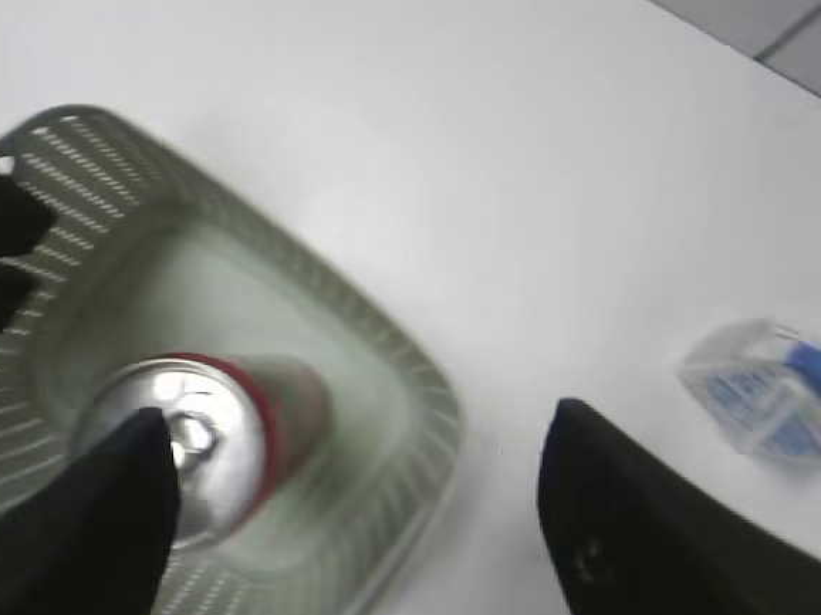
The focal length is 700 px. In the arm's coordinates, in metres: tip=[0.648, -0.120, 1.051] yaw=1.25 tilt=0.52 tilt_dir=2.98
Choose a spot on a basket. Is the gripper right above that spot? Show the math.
Basket: pixel (381, 412)
Where the gripper would land: (396, 402)
Gap right in the picture ≈ -0.009 m
Gap up in the picture ≈ -0.005 m
Picture right, in the arm's axes = (cos(yaw), sin(yaw)) = (cos(1.25), sin(1.25)) = (0.315, 0.949)
Picture up, in the arm's axes = (-sin(yaw), cos(yaw)) = (-0.949, 0.315)
Move = gap right · picture right + gap up · picture up = -0.009 · (0.315, 0.949) + (-0.005) · (-0.949, 0.315) = (0.002, -0.010) m
Goal = tip + move = (0.648, -0.120) + (0.002, -0.010) = (0.650, -0.130) m
Length of the move = √(0.002² + (-0.010)²) = 0.010 m
Lined up (within 0.02 m)? 0.010 < 0.02, so yes
